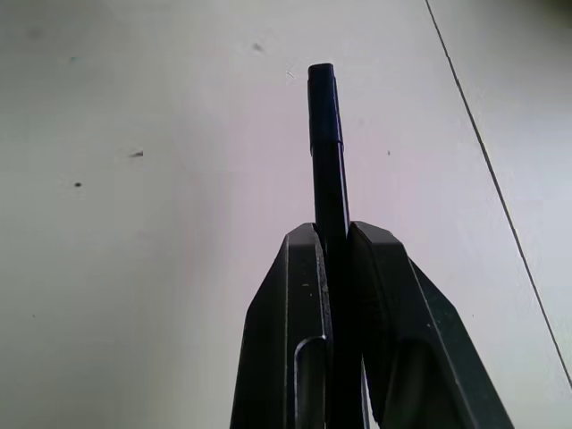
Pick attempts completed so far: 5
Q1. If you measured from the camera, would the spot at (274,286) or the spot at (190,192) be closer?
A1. The spot at (274,286).

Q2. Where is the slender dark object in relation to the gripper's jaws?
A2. The slender dark object is between the two jaws of the gripper.

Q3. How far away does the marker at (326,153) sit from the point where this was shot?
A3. 9.7 centimeters.

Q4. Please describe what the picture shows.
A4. The picture shows a black gripper holding a slender, dark, pen-like object above a pale surface that has a few small marks and a thin dark line on the right.

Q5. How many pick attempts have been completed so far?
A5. So far, 5 pick attempts have been completed.

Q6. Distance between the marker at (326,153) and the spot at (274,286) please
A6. 4.4 centimeters.

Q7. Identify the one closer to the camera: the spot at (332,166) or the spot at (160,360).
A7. The spot at (332,166).

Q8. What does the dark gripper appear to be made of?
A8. Probably black plastic.

